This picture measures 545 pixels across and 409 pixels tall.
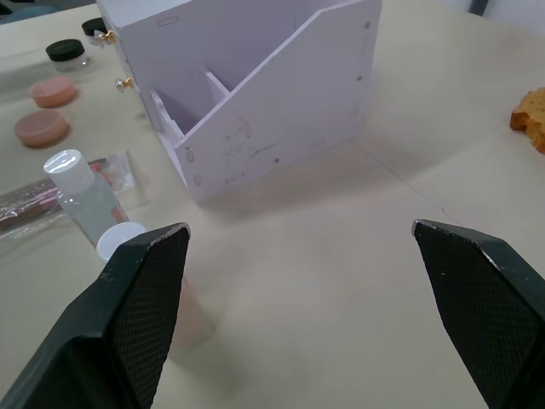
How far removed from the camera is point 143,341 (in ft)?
0.22

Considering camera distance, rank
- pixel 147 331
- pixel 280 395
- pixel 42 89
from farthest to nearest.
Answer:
pixel 42 89
pixel 280 395
pixel 147 331

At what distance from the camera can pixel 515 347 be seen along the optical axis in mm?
61

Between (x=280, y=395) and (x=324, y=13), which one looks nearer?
(x=280, y=395)

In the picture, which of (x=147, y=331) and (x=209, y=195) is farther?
(x=209, y=195)

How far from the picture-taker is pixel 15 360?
22.8 centimetres

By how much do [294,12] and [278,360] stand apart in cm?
35.1

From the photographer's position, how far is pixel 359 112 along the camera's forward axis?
0.35 metres

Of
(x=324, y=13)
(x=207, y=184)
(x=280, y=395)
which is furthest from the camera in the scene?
(x=207, y=184)

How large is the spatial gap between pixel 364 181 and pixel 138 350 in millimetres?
292

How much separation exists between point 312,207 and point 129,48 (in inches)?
8.99

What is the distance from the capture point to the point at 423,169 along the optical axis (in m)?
0.34

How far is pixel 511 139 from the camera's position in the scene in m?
0.36

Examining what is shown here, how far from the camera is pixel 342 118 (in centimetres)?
33.9

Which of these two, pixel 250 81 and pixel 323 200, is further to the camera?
pixel 323 200

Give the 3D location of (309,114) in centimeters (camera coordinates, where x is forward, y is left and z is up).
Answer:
(31.0, -3.2, 8.0)

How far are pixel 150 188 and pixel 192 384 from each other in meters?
0.19

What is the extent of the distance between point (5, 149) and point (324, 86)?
38.1 cm

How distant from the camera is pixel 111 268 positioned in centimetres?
6.7

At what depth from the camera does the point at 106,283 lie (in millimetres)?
64

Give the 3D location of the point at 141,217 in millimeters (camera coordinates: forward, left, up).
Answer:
(311, 124, -15)

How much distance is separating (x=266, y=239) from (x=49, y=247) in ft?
0.63

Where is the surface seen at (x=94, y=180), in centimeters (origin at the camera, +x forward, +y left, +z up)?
(21.9, 11.9, 1.4)
